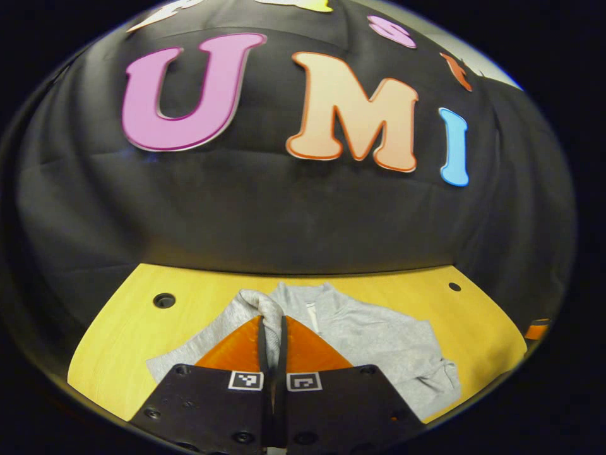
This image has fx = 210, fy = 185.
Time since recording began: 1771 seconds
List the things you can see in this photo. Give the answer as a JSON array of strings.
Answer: ["wooden table", "grey garment", "black and orange gripper", "square black-and-white markers", "black curtain", "colourful letters"]
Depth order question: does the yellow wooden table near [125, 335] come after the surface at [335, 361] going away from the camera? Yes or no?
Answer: Yes.
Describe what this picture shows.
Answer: A black gripper with orange fingers is in front of a grey garment on a light wooden table, with colourful letters on a black backdrop behind it.
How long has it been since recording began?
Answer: 1771 seconds
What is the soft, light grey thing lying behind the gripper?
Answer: A grey sweatshirt
